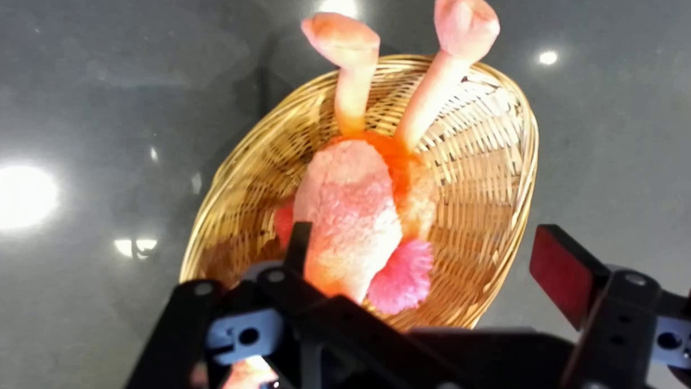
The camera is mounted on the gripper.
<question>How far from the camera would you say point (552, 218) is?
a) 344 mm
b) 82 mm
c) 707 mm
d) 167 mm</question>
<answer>a</answer>
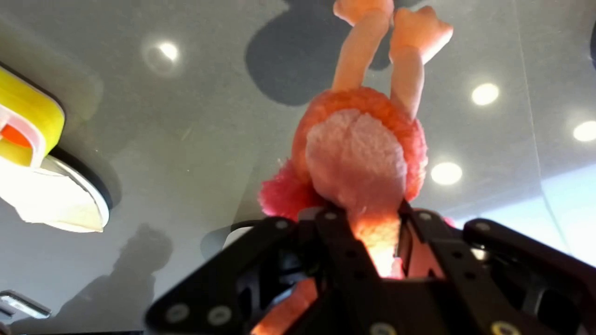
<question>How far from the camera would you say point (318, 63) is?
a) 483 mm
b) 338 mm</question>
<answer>b</answer>
